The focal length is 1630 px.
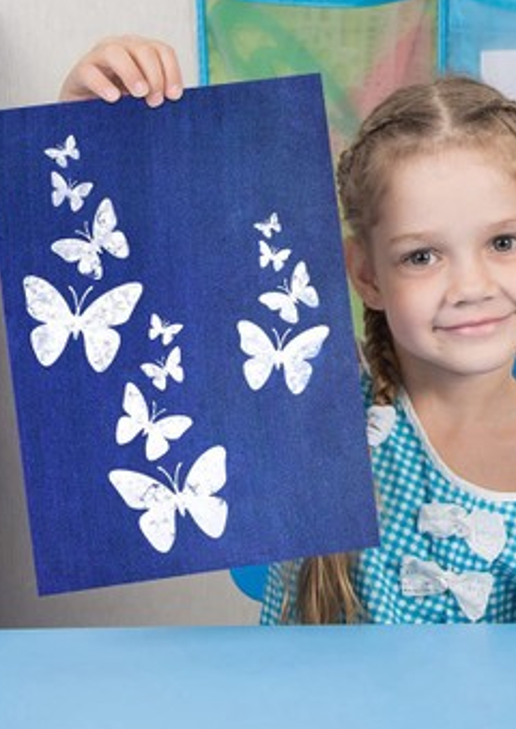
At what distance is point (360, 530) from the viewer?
90 centimetres

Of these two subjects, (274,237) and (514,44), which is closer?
(274,237)

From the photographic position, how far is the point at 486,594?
1.12 m

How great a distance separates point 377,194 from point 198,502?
0.32m

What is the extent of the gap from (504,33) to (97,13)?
46 centimetres

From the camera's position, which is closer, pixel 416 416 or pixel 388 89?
pixel 416 416

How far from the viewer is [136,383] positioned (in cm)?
88

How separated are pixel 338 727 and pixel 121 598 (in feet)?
4.32

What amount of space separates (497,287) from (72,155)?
12.5 inches

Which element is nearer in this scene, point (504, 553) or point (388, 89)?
point (504, 553)

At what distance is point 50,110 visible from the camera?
2.88 ft

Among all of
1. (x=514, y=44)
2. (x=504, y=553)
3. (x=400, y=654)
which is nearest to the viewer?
(x=400, y=654)

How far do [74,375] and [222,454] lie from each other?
0.09m

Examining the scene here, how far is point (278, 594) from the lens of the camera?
45.7 inches

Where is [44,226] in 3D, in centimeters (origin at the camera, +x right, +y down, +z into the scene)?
(-12, -7, 89)

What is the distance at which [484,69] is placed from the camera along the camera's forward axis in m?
1.85

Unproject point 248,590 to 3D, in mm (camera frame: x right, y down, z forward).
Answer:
(-8, 189, 1383)

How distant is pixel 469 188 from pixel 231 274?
0.25m

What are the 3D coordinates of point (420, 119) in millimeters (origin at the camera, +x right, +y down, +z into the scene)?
(112, -169, 1119)

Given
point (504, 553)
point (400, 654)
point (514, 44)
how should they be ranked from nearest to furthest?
point (400, 654), point (504, 553), point (514, 44)

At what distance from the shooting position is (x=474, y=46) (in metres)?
1.84

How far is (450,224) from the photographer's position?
3.51ft

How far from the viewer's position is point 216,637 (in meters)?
0.84
